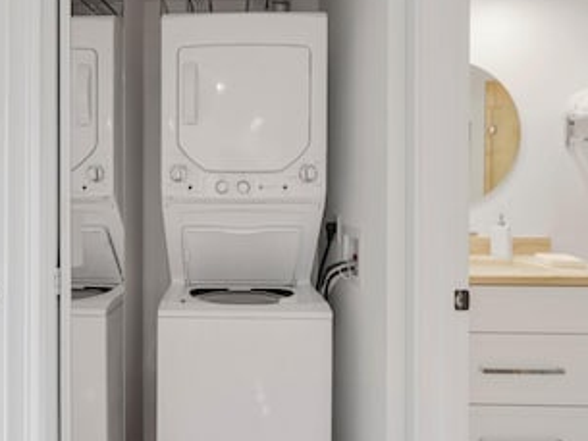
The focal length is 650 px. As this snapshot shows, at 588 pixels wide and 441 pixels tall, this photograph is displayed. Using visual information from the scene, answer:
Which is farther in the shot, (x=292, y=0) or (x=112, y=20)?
(x=292, y=0)

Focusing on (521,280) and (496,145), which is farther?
(496,145)

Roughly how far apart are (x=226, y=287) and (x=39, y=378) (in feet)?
3.49

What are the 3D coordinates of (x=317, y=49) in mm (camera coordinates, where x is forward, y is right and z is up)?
(2401, 78, 640)

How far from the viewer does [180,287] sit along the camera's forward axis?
2.55 metres

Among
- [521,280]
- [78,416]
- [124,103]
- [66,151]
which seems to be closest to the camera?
[66,151]

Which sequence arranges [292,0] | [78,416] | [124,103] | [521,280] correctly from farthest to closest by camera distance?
1. [292,0]
2. [521,280]
3. [124,103]
4. [78,416]

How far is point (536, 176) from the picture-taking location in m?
3.25

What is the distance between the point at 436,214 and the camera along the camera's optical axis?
5.84ft

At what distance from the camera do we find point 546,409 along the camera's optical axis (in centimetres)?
262

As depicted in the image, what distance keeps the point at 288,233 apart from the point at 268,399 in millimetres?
644

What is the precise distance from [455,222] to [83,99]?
1039 mm

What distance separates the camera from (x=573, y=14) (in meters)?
3.18

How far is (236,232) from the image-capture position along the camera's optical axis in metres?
2.52

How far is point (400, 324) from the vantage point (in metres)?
1.91

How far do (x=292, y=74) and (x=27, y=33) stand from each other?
1075 millimetres

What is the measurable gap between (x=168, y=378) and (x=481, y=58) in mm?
2080

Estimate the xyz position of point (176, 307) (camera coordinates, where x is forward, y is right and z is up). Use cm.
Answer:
(219, -41, -29)

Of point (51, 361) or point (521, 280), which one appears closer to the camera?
point (51, 361)

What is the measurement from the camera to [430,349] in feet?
5.91

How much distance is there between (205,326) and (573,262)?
1.66m

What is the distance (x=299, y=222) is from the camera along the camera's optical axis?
8.26 feet

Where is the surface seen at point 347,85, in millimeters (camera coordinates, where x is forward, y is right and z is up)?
(2479, 195, 516)
